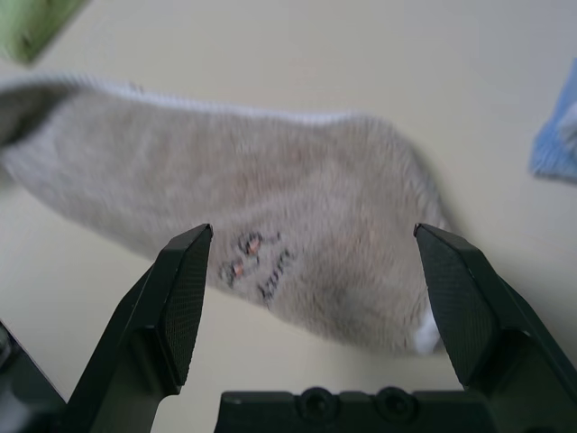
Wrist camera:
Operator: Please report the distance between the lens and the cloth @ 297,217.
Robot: 22.3 centimeters.
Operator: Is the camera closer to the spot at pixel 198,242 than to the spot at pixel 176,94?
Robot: Yes.
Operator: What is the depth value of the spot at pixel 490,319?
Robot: 7.9 centimeters.
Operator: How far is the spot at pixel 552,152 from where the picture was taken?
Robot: 19.7 centimeters.
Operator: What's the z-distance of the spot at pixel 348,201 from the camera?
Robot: 21.5 centimeters.
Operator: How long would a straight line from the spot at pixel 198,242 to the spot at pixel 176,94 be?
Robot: 23.5 centimeters.
